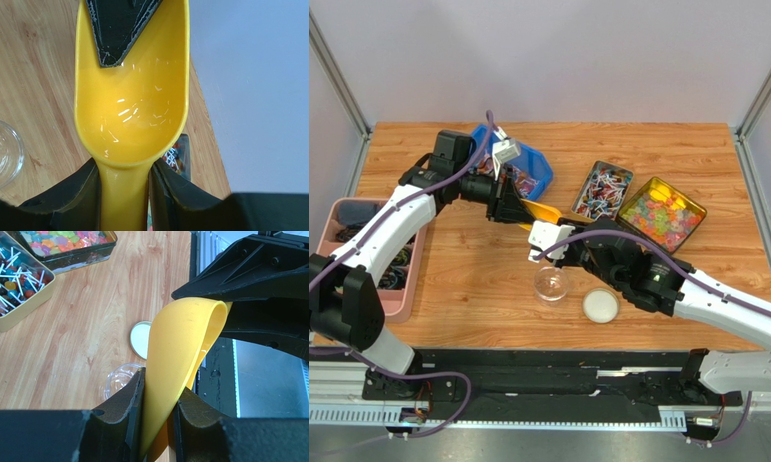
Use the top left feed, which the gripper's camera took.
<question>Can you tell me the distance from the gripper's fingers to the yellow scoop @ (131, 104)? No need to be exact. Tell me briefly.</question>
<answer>37 mm away.</answer>
